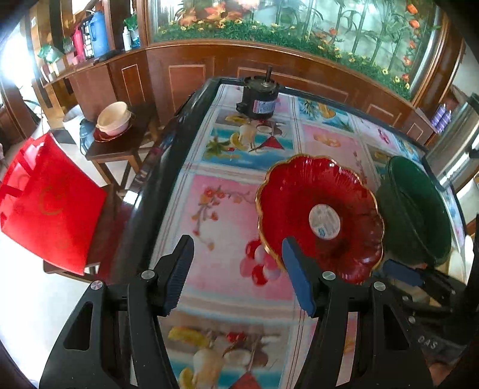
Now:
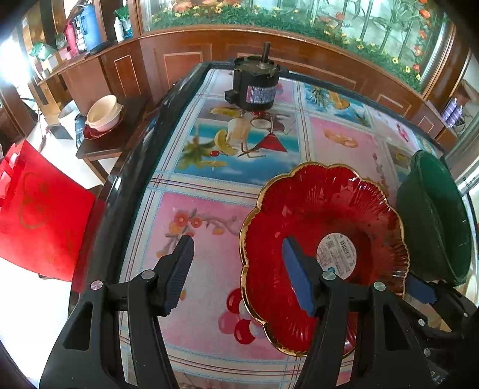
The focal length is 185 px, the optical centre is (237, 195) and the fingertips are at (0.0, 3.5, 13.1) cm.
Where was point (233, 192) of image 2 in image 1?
[247, 175]
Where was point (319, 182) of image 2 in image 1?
[308, 167]
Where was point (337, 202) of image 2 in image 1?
[322, 182]
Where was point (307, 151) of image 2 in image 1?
[299, 149]
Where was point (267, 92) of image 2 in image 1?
[269, 105]
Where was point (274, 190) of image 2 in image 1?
[276, 172]
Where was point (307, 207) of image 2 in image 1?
[301, 184]
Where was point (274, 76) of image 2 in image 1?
[275, 92]
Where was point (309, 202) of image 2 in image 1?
[301, 180]
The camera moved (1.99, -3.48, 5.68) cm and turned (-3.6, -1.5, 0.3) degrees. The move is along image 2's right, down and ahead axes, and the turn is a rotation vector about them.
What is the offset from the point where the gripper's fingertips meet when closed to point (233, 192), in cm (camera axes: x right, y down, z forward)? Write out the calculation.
In image 1: (247, 175)
Lens distortion: small
Without the rotation = (247, 175) rotated by (3.6, 1.5, -0.3) degrees = (252, 163)
Disparity in y = 163 - 192 = -29 px
Pixels from centre = 163 - 195 = -32 px
Depth = (focal length * move down - pixels from centre * move ahead) / disparity = (185 * (-3.48) - (-32) * 5.68) / (-29) = (-643.8 - (-181.76)) / (-29) = -462.04 / (-29) = 15.9 cm
Right of the camera = (x - centre x) * depth / focal length = (233 - 237) * 15.9 / 185 = -0.3 cm
Down from the camera = (y - centre y) * depth / focal length = (192 - 195) * 15.9 / 185 = -0.3 cm
Offset = (right, down, depth) - fingertips = (-0.3, -0.3, 15.9) - (0.0, 3.5, 13.1) = (-0.3, -3.8, 2.8) cm
Between the fingers? no
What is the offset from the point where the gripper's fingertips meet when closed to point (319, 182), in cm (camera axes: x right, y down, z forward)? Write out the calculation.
In image 1: (308, 167)
Lens distortion: small
Without the rotation = (308, 167) rotated by (3.6, 1.5, -0.3) degrees = (314, 154)
Disparity in y = 154 - 182 = -28 px
Pixels from centre = 154 - 195 = -41 px
Depth = (focal length * move down - pixels from centre * move ahead) / disparity = (185 * (-3.48) - (-41) * 5.68) / (-28) = (-643.8 - (-232.88)) / (-28) = -410.92 / (-28) = 14.7 cm
Right of the camera ≈ 7.1 cm
Down from the camera ≈ -1.1 cm
Offset = (right, down, depth) - fingertips = (7.1, -1.1, 14.7) - (0.0, 3.5, 13.1) = (7.1, -4.6, 1.6) cm
Between the fingers? no
